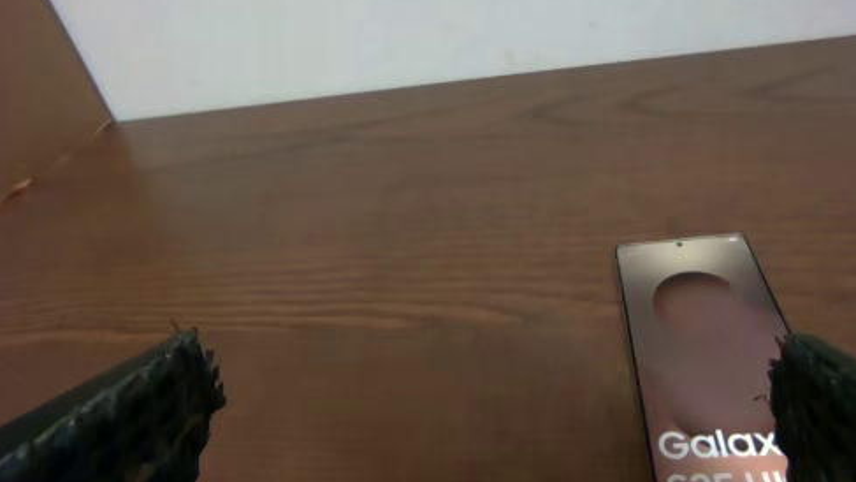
Operator: If I wanted my jaws lined up with the phone, how far would I slide sideways?
a: left: 11.7 centimeters b: right: 11.7 centimeters
Robot: b
Operator: Question for the scene: gripper goes 8 centimeters ahead in its facing direction — is the phone still beyond it?
a: Yes b: No
Robot: a
